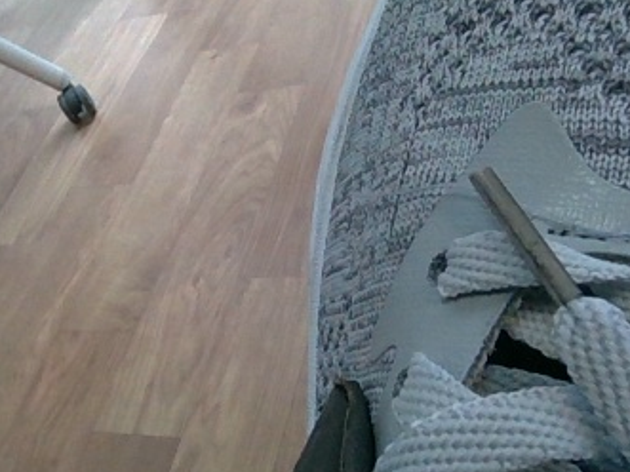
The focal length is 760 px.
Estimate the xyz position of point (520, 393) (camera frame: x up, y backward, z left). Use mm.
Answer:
(-15, -71, -19)

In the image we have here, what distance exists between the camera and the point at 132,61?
1221mm

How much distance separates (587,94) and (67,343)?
0.811 metres

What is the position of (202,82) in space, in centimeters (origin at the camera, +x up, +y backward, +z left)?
(22.3, -110.5, 16.3)

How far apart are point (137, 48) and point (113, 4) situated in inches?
8.18

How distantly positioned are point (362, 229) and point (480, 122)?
20 millimetres

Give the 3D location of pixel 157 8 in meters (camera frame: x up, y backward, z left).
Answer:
(0.397, -1.325, 0.276)

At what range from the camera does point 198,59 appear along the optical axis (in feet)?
3.781

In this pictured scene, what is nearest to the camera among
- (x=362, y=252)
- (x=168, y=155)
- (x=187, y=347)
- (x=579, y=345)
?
(x=579, y=345)

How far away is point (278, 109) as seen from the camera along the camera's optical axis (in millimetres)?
996

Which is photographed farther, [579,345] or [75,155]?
[75,155]

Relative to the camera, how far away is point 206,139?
3.304ft

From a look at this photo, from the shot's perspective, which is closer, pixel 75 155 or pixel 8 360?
pixel 8 360

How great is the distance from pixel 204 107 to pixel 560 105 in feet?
3.262

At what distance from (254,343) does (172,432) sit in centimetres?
11.4

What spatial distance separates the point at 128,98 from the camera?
114.7cm

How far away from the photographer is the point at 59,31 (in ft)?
4.584

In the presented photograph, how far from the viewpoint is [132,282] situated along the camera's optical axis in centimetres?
86.3

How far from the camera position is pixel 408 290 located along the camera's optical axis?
0.288 ft

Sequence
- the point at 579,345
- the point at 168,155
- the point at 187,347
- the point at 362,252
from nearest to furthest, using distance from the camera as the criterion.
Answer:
the point at 579,345
the point at 362,252
the point at 187,347
the point at 168,155

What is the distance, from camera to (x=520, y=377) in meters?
0.077

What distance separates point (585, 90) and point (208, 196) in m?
0.844
